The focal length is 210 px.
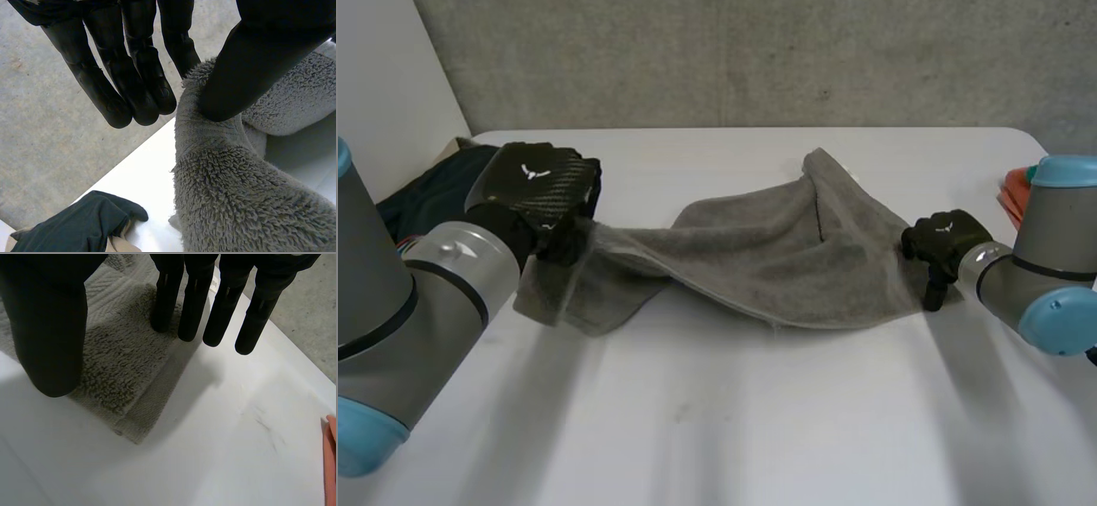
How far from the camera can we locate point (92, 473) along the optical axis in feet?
0.306

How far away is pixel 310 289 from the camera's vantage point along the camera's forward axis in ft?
1.441

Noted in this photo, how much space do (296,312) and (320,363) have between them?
134 millimetres

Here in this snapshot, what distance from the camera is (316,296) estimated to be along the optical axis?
43.9 centimetres

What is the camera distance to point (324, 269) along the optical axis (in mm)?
417

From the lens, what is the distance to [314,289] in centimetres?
43.6

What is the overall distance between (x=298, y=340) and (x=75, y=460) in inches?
21.33

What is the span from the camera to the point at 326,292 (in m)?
0.428

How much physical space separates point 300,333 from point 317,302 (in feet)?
0.228

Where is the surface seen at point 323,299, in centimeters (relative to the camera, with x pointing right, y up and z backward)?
(33.5, 16.7, -43.5)

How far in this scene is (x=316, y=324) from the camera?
457mm

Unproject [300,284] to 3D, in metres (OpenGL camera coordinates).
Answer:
(0.294, 0.205, -0.446)

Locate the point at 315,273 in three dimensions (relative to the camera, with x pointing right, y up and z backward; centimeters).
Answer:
(31.1, 21.8, -42.7)

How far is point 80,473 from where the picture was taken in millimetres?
91

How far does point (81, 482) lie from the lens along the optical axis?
8.9 cm
